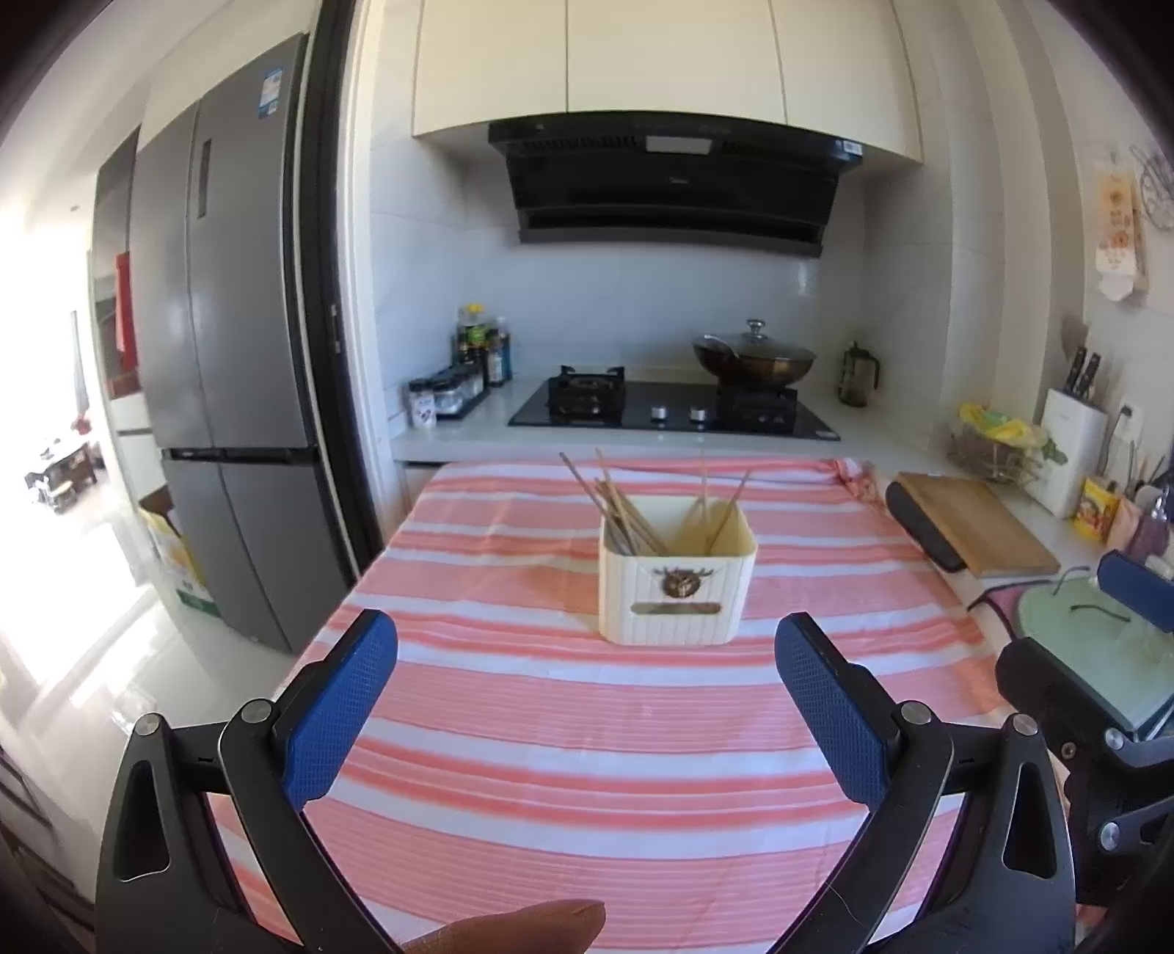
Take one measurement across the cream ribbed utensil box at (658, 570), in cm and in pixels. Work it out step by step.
Physical size ≈ 15.6 cm
Opposite edges: (599, 570), (752, 570)
Apparent size = 752 - 599 = 153 px
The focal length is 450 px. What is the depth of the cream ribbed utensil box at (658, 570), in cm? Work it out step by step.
Depth = focal length · physical size / apparent size = 450 · 15.6 / 153 = 45.9 cm
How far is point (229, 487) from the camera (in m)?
1.012
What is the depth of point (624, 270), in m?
1.262
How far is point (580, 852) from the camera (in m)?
0.271
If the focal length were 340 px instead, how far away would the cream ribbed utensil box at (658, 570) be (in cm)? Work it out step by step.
Depth = focal length · physical size / apparent size = 340 · 15.6 / 153 = 34.7 cm
